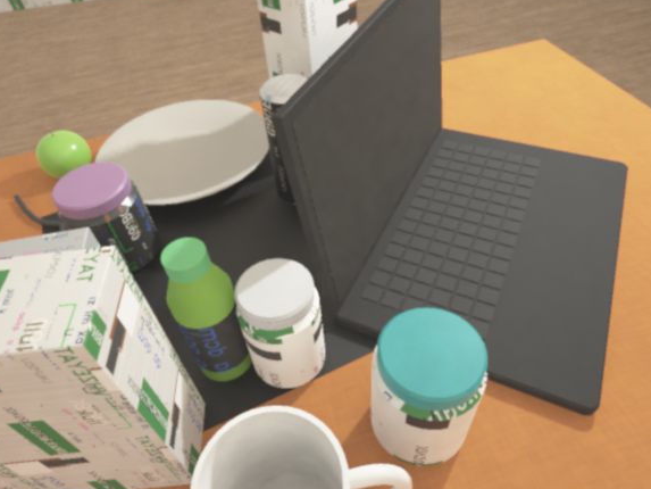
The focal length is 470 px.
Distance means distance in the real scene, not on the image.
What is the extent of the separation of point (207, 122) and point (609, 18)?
2.426m

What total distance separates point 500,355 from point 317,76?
257 mm

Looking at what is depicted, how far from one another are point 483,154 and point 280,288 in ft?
1.138

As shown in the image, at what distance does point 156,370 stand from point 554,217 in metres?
0.405

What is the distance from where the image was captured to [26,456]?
10.89 inches

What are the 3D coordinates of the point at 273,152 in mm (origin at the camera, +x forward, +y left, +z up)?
(495, 55, 96)

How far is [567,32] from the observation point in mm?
2245

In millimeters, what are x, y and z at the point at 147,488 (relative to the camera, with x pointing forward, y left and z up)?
(335, 131, -178)

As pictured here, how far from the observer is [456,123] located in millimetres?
633

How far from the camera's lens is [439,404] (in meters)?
0.265

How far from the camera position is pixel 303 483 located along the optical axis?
1.076 feet

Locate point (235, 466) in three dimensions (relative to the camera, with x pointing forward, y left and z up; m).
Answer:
(0.281, 0.055, -0.136)

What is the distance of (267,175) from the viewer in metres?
0.581

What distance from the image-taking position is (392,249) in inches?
18.30

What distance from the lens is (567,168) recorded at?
0.534m

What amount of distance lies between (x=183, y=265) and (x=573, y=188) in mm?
420

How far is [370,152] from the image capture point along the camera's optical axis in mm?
415
